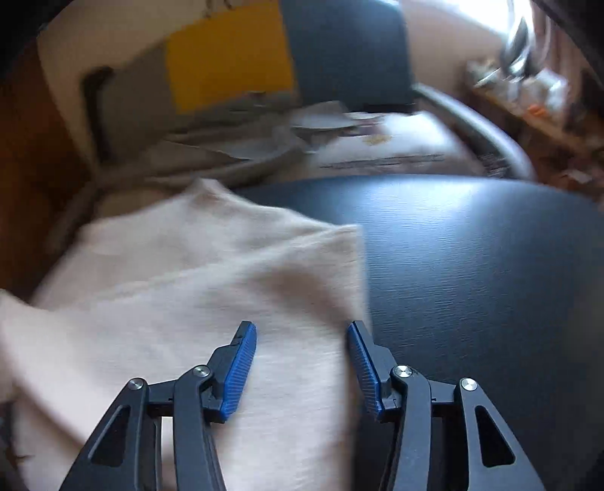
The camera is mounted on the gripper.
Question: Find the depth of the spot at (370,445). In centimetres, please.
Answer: 9 cm

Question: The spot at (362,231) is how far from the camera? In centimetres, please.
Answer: 19 cm

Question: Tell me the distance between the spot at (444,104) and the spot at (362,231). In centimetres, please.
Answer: 57 cm

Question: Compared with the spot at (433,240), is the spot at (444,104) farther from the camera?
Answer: yes

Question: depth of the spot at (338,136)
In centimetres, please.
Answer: 44 cm

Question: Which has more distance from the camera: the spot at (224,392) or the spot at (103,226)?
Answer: the spot at (103,226)

